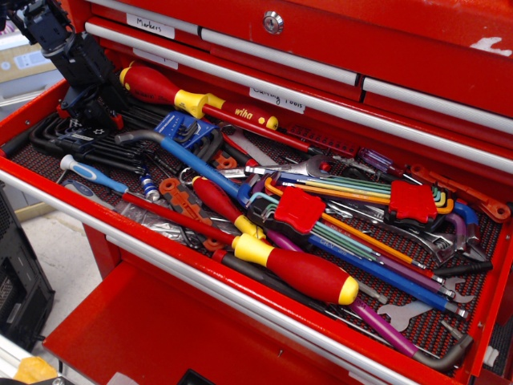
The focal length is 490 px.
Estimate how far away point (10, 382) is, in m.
0.261
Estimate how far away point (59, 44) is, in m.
0.504
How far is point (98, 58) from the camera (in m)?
0.517
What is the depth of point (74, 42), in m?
0.502
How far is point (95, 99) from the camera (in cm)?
55.4
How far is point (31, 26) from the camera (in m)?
0.484
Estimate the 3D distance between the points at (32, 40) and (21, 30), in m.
0.017
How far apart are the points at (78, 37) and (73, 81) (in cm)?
4.9
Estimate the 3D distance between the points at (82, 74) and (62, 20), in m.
0.056
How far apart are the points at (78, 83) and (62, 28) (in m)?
0.059
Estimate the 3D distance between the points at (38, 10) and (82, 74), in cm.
7.3
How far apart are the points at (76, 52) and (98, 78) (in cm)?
3.4
